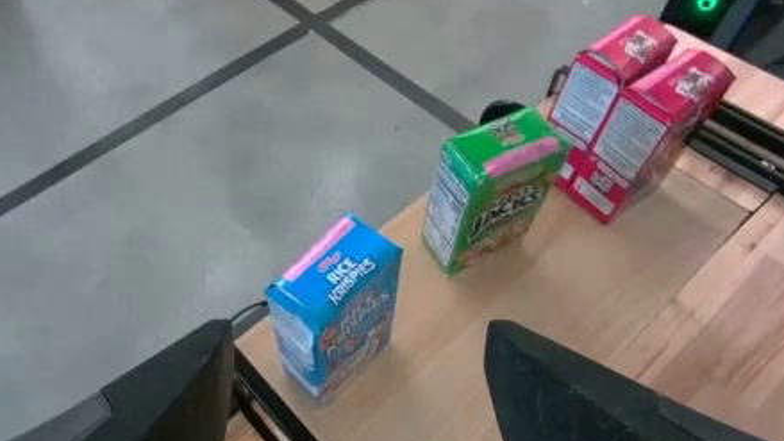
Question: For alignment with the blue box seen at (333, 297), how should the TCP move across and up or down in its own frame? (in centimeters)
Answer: left 0.1 centimeters; down 7.7 centimeters

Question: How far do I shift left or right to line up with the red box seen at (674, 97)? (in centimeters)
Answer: right 23.3 centimeters

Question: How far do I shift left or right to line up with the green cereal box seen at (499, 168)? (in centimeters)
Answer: right 10.5 centimeters

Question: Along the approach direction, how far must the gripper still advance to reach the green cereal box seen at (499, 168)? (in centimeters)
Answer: 26.3 centimeters

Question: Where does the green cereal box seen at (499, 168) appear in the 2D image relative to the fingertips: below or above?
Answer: above

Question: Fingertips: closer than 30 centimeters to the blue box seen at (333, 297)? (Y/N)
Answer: Y

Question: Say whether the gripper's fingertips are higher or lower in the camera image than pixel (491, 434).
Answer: higher

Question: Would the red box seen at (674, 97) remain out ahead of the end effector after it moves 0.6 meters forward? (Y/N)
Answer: N

